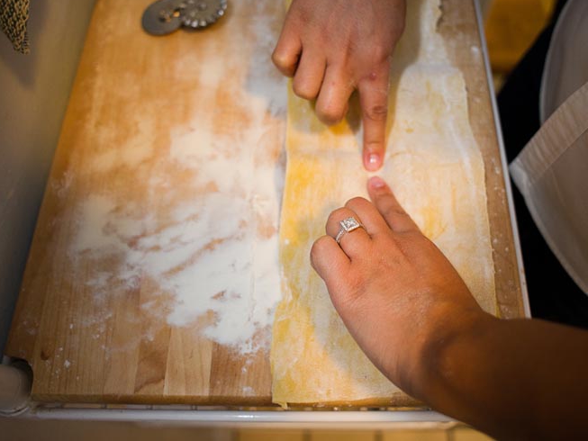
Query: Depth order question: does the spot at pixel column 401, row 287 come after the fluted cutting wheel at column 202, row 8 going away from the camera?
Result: No.
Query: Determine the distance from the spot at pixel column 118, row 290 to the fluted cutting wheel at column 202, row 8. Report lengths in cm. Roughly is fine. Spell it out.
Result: Twenty-four centimetres.
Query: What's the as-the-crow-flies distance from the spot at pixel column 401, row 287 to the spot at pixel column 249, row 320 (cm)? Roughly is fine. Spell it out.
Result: Eleven centimetres.
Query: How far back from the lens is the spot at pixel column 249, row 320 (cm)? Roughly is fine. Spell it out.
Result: Thirty-four centimetres.
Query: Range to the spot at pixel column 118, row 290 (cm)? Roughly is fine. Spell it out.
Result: Thirty-five centimetres.
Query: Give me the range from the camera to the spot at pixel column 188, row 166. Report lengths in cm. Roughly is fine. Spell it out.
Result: Thirty-nine centimetres.
